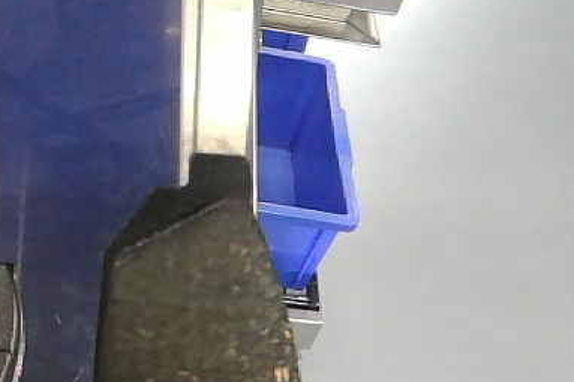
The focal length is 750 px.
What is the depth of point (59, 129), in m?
0.432
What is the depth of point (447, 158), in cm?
156.6
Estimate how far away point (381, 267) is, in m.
1.384
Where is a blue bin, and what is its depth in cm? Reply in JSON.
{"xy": [306, 186], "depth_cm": 123.6}
